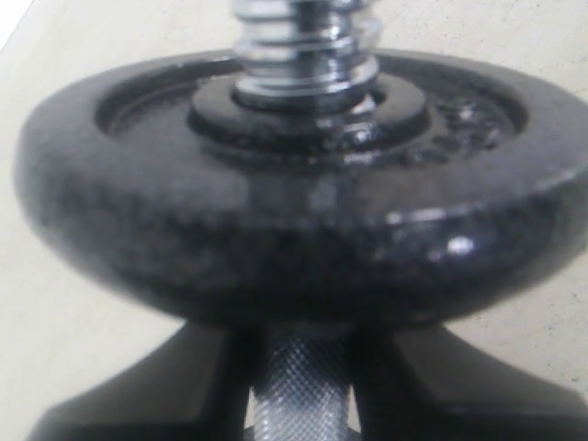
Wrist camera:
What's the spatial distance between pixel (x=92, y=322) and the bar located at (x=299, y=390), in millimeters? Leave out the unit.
278
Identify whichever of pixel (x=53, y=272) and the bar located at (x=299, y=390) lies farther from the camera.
pixel (x=53, y=272)
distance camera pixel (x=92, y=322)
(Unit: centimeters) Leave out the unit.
32.8
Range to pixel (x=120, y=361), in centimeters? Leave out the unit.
30.4
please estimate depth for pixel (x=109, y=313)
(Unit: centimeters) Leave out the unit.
32.1
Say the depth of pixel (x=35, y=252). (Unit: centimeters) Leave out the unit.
38.7
